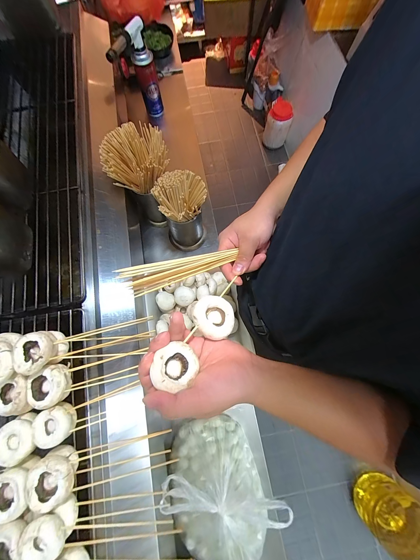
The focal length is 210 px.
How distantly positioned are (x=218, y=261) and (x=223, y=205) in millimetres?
1367

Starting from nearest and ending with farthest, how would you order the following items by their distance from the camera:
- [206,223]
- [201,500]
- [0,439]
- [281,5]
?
[0,439] → [201,500] → [206,223] → [281,5]

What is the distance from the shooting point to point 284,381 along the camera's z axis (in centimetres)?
24.7

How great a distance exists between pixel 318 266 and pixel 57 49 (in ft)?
3.02

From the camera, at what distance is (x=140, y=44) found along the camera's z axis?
58.8cm

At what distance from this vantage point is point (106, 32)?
66.1 cm

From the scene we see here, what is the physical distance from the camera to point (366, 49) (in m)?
0.27

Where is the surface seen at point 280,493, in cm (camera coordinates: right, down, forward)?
(37.8, 114.0, 114.2)

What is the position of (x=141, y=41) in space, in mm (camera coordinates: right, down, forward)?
(-187, -652, 582)

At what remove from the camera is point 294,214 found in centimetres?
38.8

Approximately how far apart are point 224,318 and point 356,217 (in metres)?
0.29

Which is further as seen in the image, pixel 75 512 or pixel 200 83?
pixel 200 83

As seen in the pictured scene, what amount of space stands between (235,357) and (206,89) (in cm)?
214.0

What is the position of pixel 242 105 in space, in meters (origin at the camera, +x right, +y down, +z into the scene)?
(0.241, -1.279, 1.560)

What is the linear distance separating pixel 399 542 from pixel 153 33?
2.39m

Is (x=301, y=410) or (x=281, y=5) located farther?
(x=281, y=5)

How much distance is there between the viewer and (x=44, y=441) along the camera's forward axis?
293 millimetres

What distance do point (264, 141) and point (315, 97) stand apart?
376 millimetres

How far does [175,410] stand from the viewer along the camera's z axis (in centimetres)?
19.7

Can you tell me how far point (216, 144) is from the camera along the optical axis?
160.0 centimetres

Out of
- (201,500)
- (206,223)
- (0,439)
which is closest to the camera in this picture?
(0,439)

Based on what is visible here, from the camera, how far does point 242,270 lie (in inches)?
12.87

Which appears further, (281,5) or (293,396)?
(281,5)
